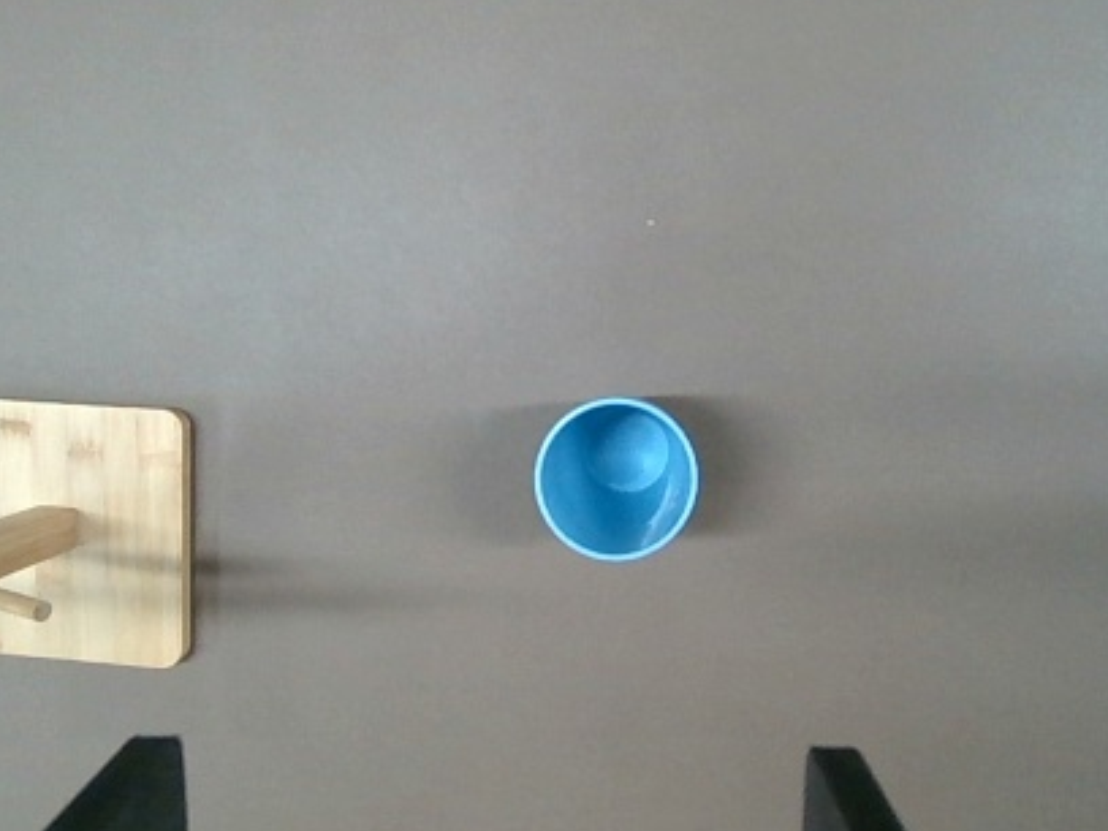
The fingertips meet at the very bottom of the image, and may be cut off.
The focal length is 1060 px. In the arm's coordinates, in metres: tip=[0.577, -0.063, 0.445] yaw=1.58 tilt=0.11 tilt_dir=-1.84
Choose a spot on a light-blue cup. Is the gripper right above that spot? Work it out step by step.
Light-blue cup: at (617, 465)
Going straight down, the gripper lands at: (630, 471)
Offset right in the image: about -0.008 m
Offset up in the image: about 0.003 m
Image right, in the arm's axes = (cos(yaw), sin(yaw)) = (cos(1.58), sin(1.58)) = (-0.009, 1.000)
Image up, in the arm's axes = (-sin(yaw), cos(yaw)) = (-1.000, -0.009)
Move = offset right * image right + offset up * image up = -0.008 * (-0.009, 1.000) + 0.003 * (-1.000, -0.009) = (-0.003, -0.008) m
New position = tip + move = (0.577, -0.063) + (-0.003, -0.008) = (0.574, -0.071) m
Length of the move = sqrt((-0.003)^2 + (-0.008)^2) = 0.009 m
Lined up (within 0.02 m)? 0.009 < 0.02, so yes
